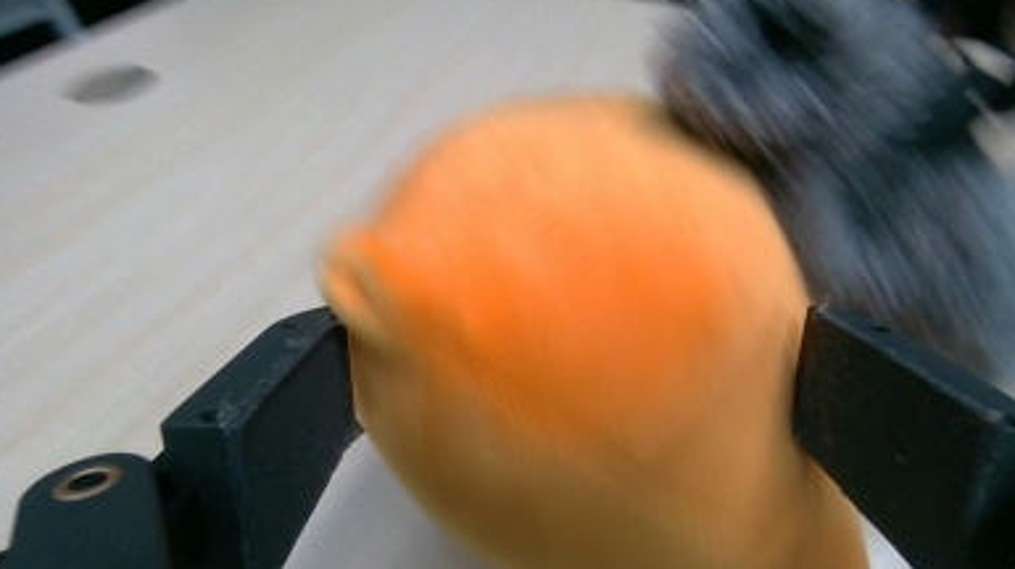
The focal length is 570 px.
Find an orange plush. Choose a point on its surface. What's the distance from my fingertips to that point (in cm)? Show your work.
Where the fingertips would meet: pixel (570, 335), depth ≈ 11.4 cm
Orange plush: pixel (565, 285), depth ≈ 8.9 cm
Ahead = object depth - fingertip depth = 8.9 - 11.4 = -2.5 cm
Right of the fingertips ≈ -0.3 cm
Down from the fingertips ≈ -0.9 cm
Distance = √(ahead² + right² + down²) = √((-2.5)² + (-0.3)² + (-0.9)²) = 2.7 cm
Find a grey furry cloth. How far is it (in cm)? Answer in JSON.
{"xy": [808, 77], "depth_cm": 12.0}
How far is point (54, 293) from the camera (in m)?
0.237
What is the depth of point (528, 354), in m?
0.087
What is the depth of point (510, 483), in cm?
8.8
